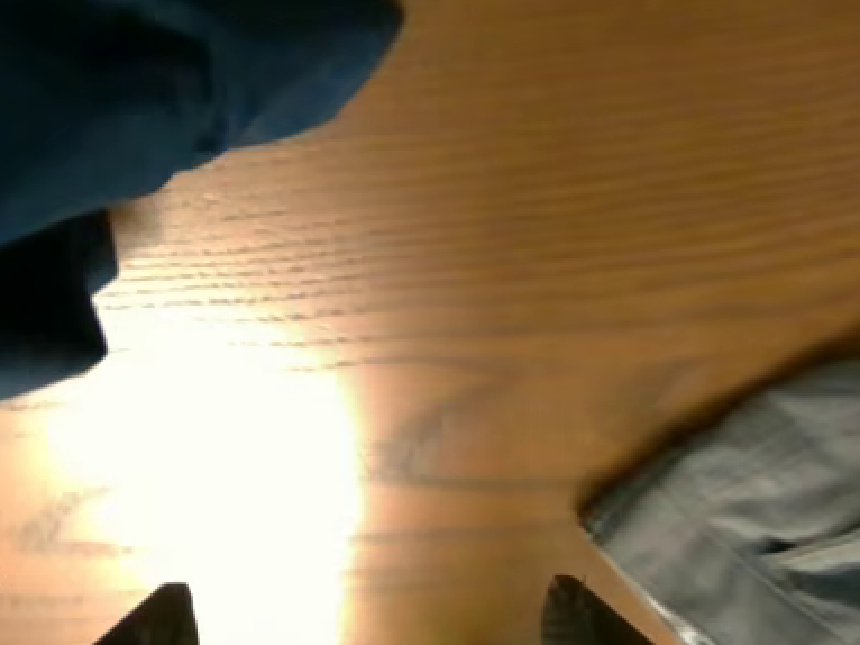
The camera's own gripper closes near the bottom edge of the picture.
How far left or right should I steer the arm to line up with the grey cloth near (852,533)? right: 0.193 metres
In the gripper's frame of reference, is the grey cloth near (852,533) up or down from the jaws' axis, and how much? down: 0.106 metres
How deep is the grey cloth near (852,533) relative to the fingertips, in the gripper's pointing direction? roughly 0.164 metres
